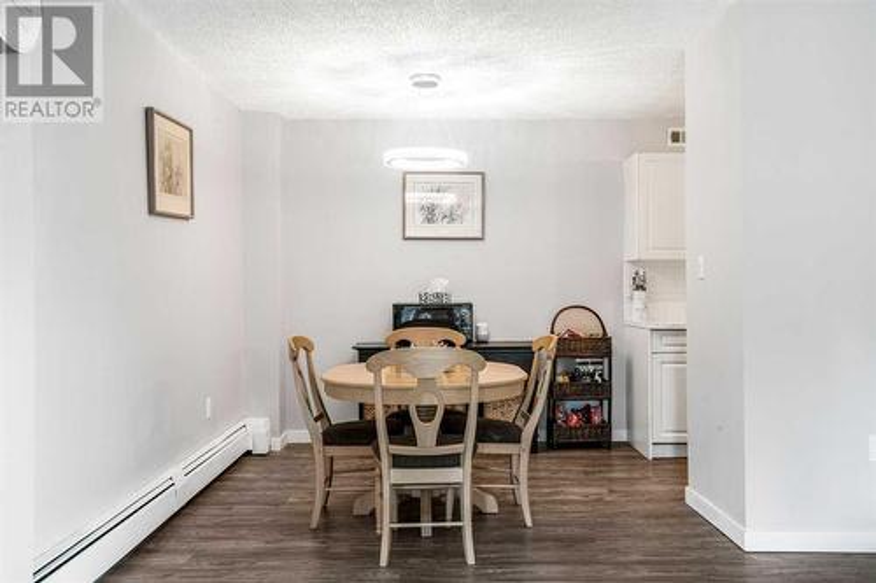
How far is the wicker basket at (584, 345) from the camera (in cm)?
518.0
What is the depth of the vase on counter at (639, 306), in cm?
526.6
